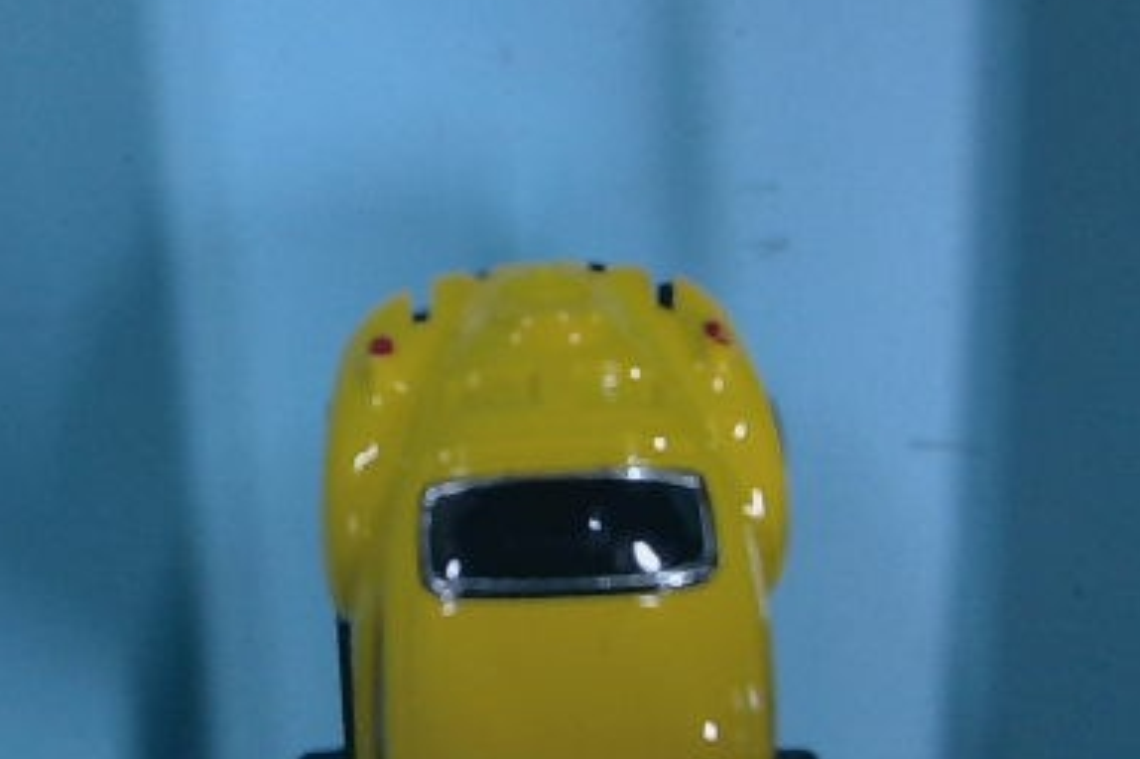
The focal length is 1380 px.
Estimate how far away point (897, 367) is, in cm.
17.4
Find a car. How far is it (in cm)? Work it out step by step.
Location: (552, 465)
Endpoints: (343, 654), (769, 654)
Size in the image = 769 - 343 = 426 px
Physical size ≈ 4.2 cm
Distance = focal length * physical size / size in the image = 1380 * 4.2 / 426 = 13.6 cm
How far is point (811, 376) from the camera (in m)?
0.174
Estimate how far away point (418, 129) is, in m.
0.168
